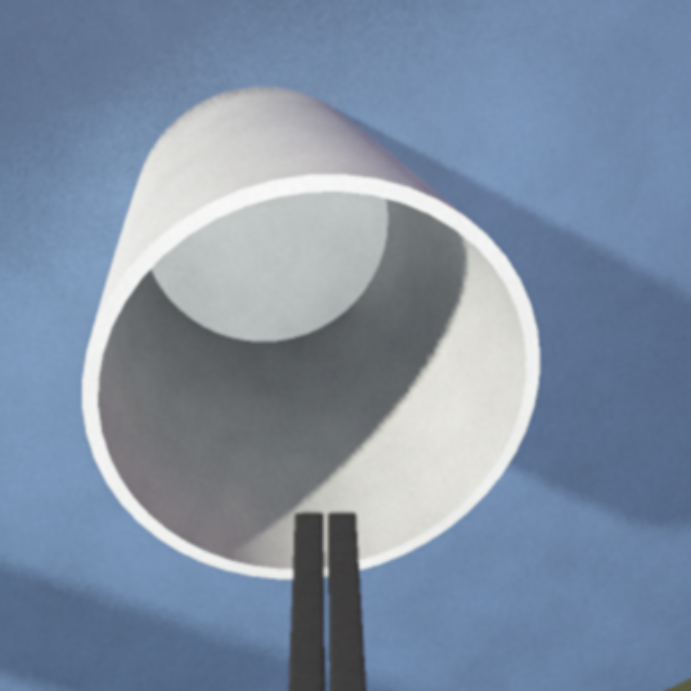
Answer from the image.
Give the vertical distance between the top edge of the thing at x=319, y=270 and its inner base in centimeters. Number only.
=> 14
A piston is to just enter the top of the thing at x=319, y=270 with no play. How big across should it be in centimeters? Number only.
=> 10
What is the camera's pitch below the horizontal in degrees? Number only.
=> 62
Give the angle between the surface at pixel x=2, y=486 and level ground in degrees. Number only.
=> 0
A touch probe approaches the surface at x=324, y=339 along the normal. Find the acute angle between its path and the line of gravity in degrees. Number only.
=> 89
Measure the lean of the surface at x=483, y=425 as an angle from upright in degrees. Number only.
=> 0
